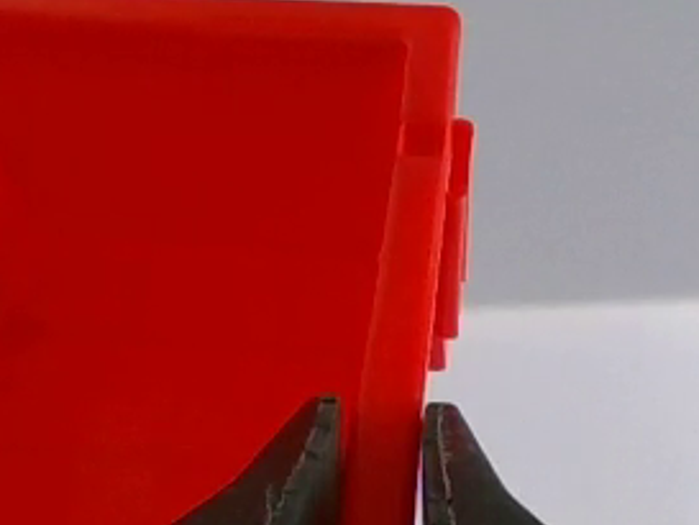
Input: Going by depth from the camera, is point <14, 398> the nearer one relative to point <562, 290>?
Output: yes
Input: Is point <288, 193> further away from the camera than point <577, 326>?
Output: no
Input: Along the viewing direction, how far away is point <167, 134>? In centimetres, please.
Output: 21.7 centimeters
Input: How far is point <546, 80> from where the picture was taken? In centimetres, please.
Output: 63.0 centimeters
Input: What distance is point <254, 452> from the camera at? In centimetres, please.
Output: 21.3 centimeters
